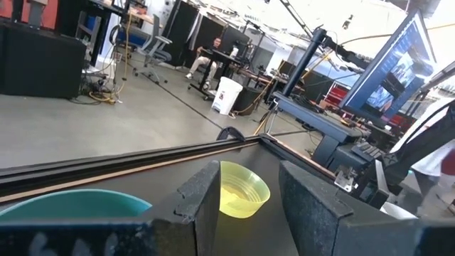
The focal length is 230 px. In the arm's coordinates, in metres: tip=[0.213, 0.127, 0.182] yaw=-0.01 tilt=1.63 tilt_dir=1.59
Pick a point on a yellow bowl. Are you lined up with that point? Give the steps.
Yellow bowl: at (242, 188)
Spot straight below the gripper: below the image
Offset right in the image ≈ 0.090 m
Offset up in the image ≈ 0.311 m
Image right, in the arm's axes = (cos(yaw), sin(yaw)) = (cos(-0.01), sin(-0.01)) = (1.000, -0.010)
Image up, in the arm's axes = (-sin(yaw), cos(yaw)) = (0.010, 1.000)
Move = offset right × image right + offset up × image up = 0.090 × (1.000, -0.010) + 0.311 × (0.010, 1.000) = (0.093, 0.310) m
New position = tip + move = (0.213, 0.127) + (0.093, 0.310) = (0.306, 0.437) m
Distance to move = √(0.093² + 0.310²) = 0.324 m
Lined up (within 0.02 m)? 0.324 ≥ 0.02, so no
